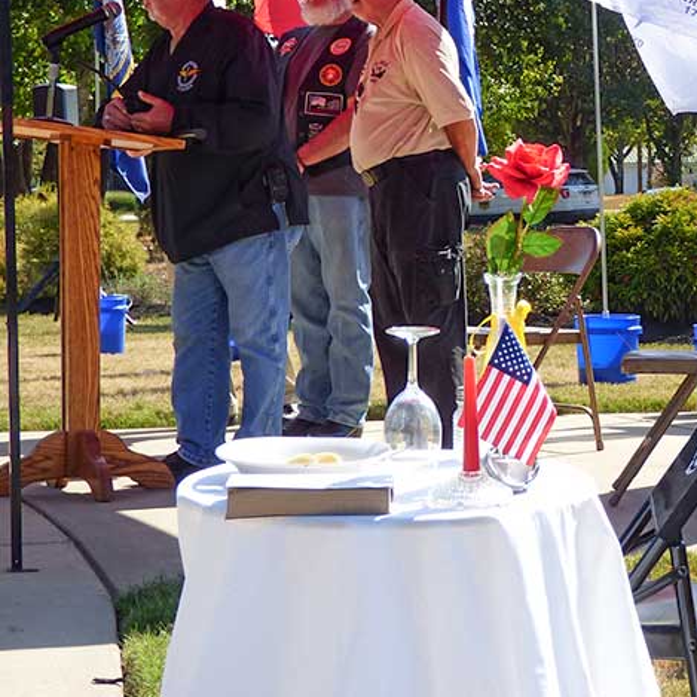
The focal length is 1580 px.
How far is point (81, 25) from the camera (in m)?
6.230
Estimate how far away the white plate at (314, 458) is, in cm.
322.3
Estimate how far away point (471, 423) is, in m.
3.041
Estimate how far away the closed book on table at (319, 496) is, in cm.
287.5
